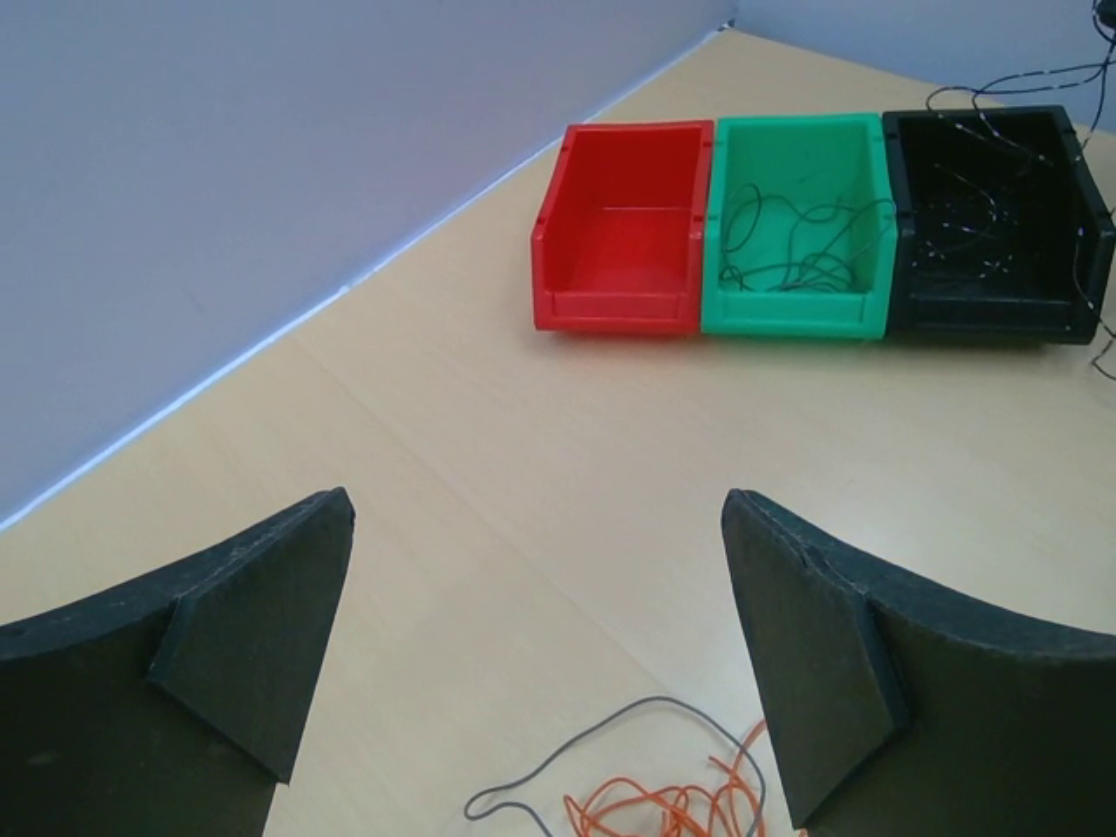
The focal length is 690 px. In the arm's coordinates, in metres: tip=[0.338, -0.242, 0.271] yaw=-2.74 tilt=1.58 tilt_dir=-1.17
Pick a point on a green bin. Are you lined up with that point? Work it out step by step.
Green bin: pixel (794, 319)
Where the gripper would land if lowered straight down: (640, 773)
Gap right in the picture ≈ 0.127 m
Gap up in the picture ≈ 0.266 m
Picture right, in the arm's axes = (cos(yaw), sin(yaw)) = (cos(-2.74), sin(-2.74)) = (-0.920, -0.391)
Picture up, in the arm's axes = (-sin(yaw), cos(yaw)) = (0.391, -0.920)
Move = gap right × picture right + gap up × picture up = 0.127 × (-0.920, -0.391) + 0.266 × (0.391, -0.920) = (-0.013, -0.294) m
New position = tip + move = (0.338, -0.242) + (-0.013, -0.294) = (0.325, -0.536) m
Length of the move = √((-0.013)² + (-0.294)²) = 0.294 m
Lined up (within 0.02 m)? 0.294 ≥ 0.02, so no
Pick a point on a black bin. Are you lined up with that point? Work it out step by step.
Black bin: pixel (986, 321)
Where the gripper would land if lowered straight down: (640, 773)
Gap right in the picture ≈ 0.243 m
Gap up in the picture ≈ 0.245 m
Picture right, in the arm's axes = (cos(yaw), sin(yaw)) = (cos(-2.74), sin(-2.74)) = (-0.920, -0.391)
Picture up, in the arm's axes = (-sin(yaw), cos(yaw)) = (0.391, -0.920)
Move = gap right × picture right + gap up × picture up = 0.243 × (-0.920, -0.391) + 0.245 × (0.391, -0.920) = (-0.128, -0.320) m
New position = tip + move = (0.338, -0.242) + (-0.128, -0.320) = (0.210, -0.562) m
Length of the move = √((-0.128)² + (-0.320)²) = 0.345 m
Lined up (within 0.02 m)? 0.345 ≥ 0.02, so no
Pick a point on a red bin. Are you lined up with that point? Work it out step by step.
Red bin: pixel (619, 311)
Where the gripper would land if lowered straight down: (640, 773)
Gap right in the picture ≈ 0.010 m (measured in the arm's xy plane; from this camera angle, the point appears left of the landing spot)
Gap up in the picture ≈ 0.292 m
Picture right, in the arm's axes = (cos(yaw), sin(yaw)) = (cos(-2.74), sin(-2.74)) = (-0.920, -0.391)
Picture up, in the arm's axes = (-sin(yaw), cos(yaw)) = (0.391, -0.920)
Move = gap right × picture right + gap up × picture up = 0.010 × (-0.920, -0.391) + 0.292 × (0.391, -0.920) = (0.105, -0.273) m
New position = tip + move = (0.338, -0.242) + (0.105, -0.273) = (0.443, -0.515) m
Length of the move = √(0.105² + (-0.273)²) = 0.292 m
Lined up (within 0.02 m)? 0.292 ≥ 0.02, so no
